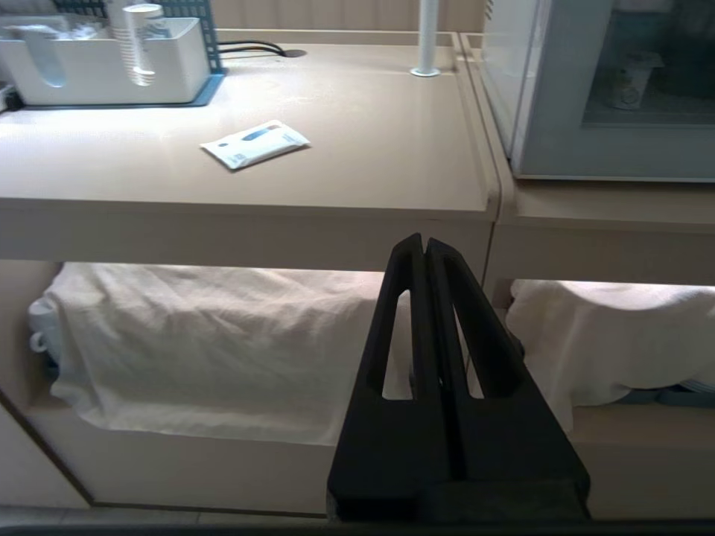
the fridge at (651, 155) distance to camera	559 mm
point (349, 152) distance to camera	675 mm
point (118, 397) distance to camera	953 mm
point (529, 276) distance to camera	623 mm
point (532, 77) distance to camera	520 mm
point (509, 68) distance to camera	625 mm
